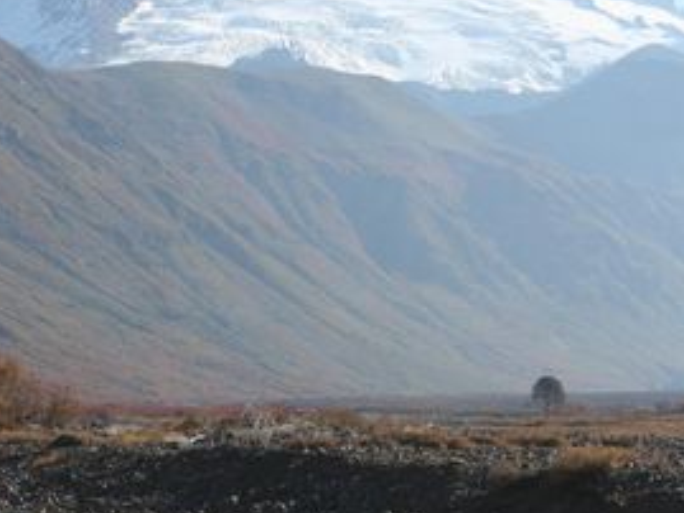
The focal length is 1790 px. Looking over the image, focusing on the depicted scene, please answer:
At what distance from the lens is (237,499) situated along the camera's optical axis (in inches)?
2497

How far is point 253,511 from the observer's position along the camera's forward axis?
2423 inches

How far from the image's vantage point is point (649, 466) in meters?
57.7

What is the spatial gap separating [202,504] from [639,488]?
673 inches

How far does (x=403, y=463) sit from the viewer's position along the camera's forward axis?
63.0 m

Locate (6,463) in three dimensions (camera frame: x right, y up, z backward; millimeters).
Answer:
(-14567, -8996, -77470)

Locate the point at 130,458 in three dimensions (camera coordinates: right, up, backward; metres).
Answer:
(-8.64, -8.27, -73.11)

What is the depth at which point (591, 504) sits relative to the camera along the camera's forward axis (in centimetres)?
5467

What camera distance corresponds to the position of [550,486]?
186ft

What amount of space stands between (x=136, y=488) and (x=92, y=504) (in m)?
1.92

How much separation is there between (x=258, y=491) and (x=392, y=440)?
1674cm

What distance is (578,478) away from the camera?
184 ft

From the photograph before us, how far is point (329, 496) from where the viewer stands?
6126 cm

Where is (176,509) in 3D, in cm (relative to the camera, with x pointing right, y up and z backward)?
(-593, -907, -6410)

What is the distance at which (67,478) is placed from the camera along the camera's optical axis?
2835 inches

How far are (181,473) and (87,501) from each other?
3.70 metres
